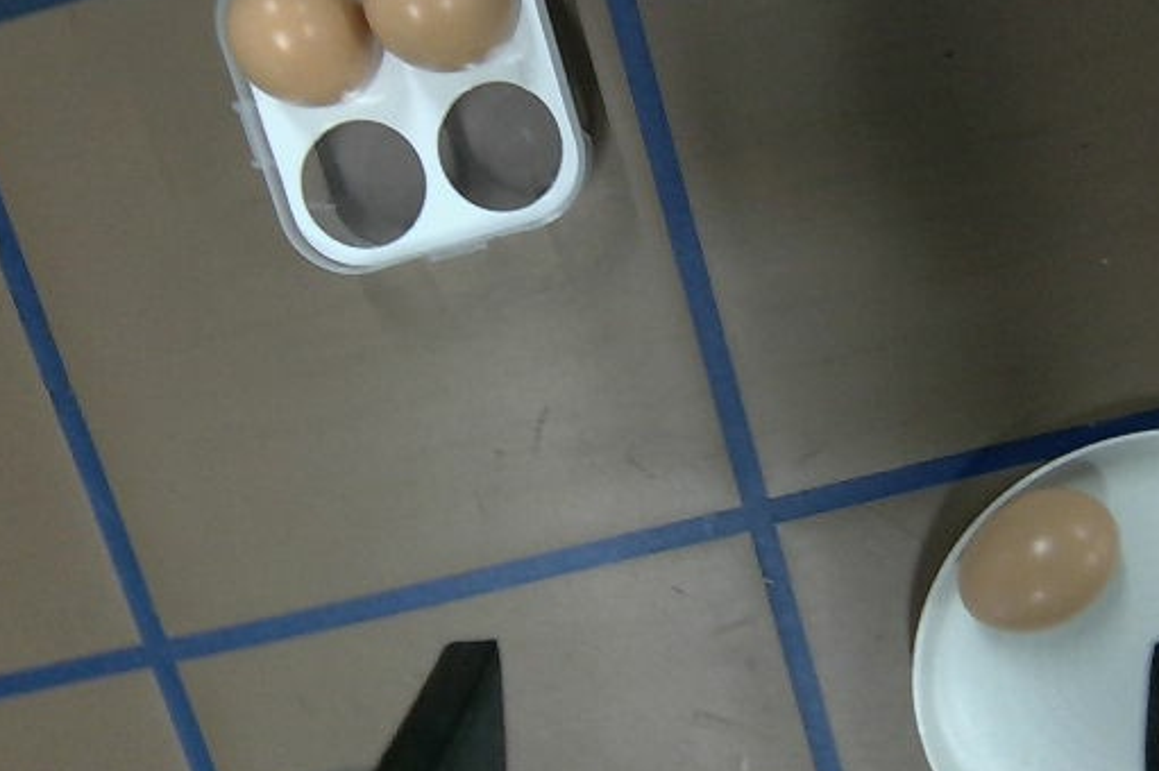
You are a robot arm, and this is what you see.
The small white egg tray has a depth from the camera of 12.9 inches.
The straight-line distance between the brown egg at column 1042, row 554 and the small white egg tray at column 407, row 98 is 9.9 inches.
The estimated width of the brown egg at column 1042, row 554 is 2.2 inches.
In camera coordinates, the brown egg at column 1042, row 554 has a depth of 13.5 inches.
